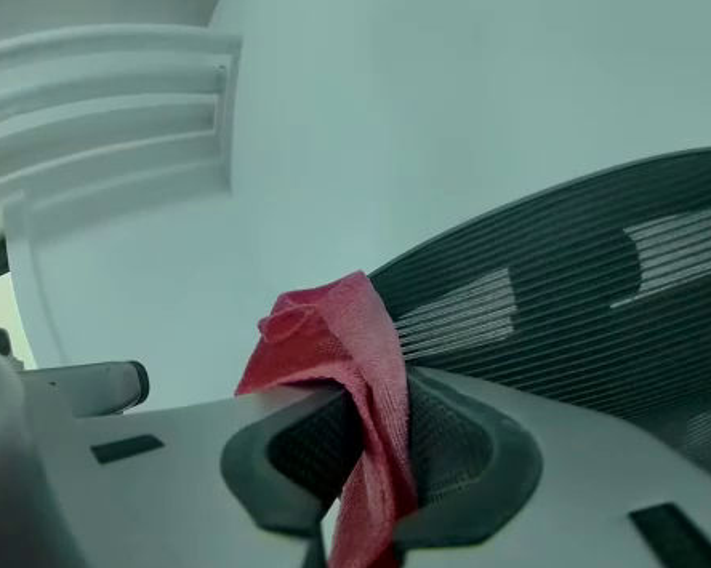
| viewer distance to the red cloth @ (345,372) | 3.7 inches |
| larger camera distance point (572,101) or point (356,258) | point (356,258) |
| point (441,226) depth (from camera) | 17.1 inches |
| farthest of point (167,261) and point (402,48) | point (167,261) |
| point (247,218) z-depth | 41.1 inches |
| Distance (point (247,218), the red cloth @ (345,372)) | 44.0 inches |
